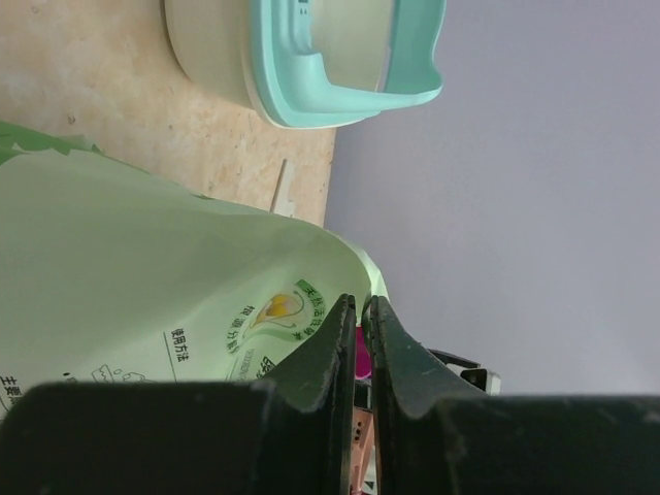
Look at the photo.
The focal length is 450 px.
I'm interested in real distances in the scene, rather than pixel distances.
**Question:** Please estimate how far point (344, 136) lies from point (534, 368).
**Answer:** From point (344, 136) to point (534, 368) it is 65.7cm.

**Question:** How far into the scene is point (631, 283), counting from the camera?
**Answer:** Point (631, 283) lies at roughly 84.6cm from the camera.

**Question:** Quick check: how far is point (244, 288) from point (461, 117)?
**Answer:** A string stretched from point (244, 288) to point (461, 117) would measure 80.2cm.

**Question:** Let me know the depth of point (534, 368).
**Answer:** Along the camera's viewing axis, point (534, 368) is 95.6cm out.

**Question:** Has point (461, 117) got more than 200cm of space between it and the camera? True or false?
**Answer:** False

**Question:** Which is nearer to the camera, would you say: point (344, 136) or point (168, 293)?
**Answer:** Of point (344, 136) and point (168, 293), the one in front from the camera's view is point (168, 293).

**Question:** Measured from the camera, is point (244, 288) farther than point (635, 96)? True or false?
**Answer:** False

